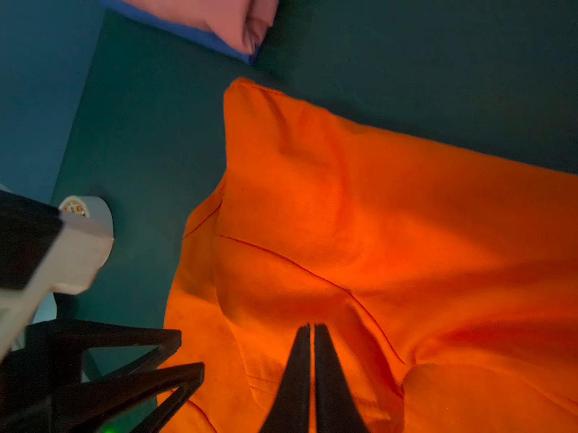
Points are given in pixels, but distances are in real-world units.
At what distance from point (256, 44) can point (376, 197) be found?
0.162 m

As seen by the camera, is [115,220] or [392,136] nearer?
[392,136]

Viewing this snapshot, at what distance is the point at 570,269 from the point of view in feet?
0.412

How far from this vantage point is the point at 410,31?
0.169 meters

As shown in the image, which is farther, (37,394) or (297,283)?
(297,283)

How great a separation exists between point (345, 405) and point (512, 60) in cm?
20.5

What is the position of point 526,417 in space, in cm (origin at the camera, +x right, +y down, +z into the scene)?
(14.0, 11.1, 13.9)

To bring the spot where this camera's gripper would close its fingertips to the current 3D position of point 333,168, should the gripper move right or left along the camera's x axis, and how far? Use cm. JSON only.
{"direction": "right", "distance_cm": 2.7}

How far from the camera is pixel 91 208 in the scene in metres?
0.327

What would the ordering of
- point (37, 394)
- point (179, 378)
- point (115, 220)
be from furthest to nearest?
point (115, 220)
point (179, 378)
point (37, 394)

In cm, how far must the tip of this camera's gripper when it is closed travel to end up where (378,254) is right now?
9.4

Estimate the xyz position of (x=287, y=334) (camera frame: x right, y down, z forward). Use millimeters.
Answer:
(0, 86, 197)

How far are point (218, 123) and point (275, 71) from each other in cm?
7.7

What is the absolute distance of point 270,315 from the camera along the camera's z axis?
0.677 feet

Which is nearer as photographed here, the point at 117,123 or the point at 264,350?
the point at 264,350

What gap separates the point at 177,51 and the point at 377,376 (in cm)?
36.5

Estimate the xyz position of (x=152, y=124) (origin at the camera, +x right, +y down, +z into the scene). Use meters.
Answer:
(-0.166, -0.107, 0.308)

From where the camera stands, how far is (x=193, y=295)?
0.253 metres

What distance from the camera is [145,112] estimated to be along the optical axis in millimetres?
315

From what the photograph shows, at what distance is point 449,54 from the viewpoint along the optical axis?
0.516ft

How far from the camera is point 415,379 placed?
0.541 feet

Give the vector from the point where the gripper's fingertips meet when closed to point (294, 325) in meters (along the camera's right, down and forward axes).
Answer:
(-0.001, 0.034, 0.098)

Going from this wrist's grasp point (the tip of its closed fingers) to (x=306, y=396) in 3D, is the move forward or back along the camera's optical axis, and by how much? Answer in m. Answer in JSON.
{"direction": "back", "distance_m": 0.031}

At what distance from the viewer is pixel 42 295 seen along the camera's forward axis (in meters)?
0.121

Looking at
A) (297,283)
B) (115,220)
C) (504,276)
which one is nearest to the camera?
(504,276)

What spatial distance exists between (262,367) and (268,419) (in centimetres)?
17.4

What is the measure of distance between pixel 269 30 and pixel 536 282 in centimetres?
27.8
